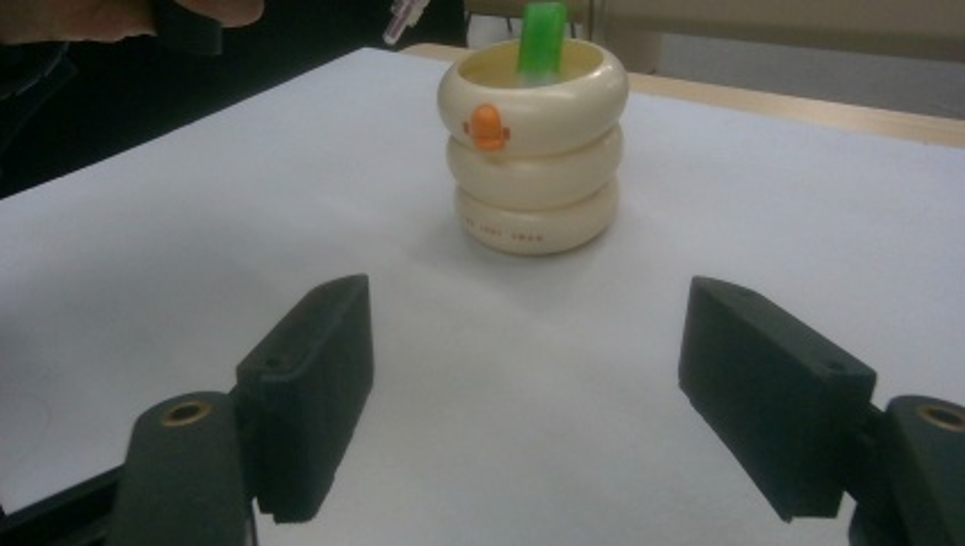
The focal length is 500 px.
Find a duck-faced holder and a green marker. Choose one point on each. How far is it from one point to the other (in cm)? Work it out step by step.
Duck-faced holder: pixel (533, 151), depth ≈ 24.3 cm
Green marker: pixel (538, 44), depth ≈ 27.2 cm
Difference across the image ≈ 6.7 cm
Depth difference = 27.2 − 24.3 = 2.9 cm
Distance = √(difference across the image² + depth difference²) = √(6.7² + 2.9²) = 7.3 cm
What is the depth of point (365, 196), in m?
0.37
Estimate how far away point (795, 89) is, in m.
1.96
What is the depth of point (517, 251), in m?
0.29
